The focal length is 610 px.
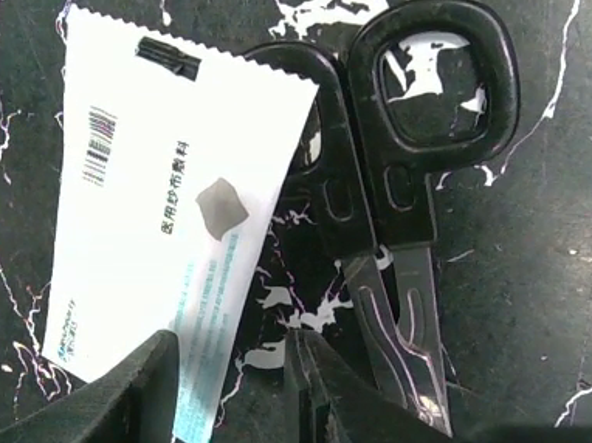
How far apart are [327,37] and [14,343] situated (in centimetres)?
13.0

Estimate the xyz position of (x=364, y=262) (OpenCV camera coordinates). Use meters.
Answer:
(0.015, 0.009, 0.134)

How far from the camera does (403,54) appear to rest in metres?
0.122

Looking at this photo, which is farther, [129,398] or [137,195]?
[137,195]

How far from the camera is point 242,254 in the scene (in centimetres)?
14.1

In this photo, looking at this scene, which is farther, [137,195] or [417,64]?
[137,195]

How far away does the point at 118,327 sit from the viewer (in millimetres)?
164

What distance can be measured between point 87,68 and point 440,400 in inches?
4.46

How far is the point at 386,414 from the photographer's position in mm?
88

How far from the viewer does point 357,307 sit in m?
0.138

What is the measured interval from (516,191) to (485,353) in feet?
0.125

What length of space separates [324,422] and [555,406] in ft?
0.247

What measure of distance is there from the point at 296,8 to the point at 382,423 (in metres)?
0.083

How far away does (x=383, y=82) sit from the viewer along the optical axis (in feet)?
0.402

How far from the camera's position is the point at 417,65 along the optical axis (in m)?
0.122

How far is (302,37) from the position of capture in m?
0.127

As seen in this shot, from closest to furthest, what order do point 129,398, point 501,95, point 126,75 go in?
point 129,398, point 501,95, point 126,75

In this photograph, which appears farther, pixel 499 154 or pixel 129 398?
pixel 499 154

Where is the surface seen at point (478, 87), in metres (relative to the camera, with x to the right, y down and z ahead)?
(0.035, -0.025, 0.121)

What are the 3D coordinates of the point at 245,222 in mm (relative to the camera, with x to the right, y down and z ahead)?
(-11, 0, 137)

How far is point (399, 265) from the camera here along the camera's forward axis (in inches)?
5.27

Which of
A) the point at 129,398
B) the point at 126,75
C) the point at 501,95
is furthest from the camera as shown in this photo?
the point at 126,75
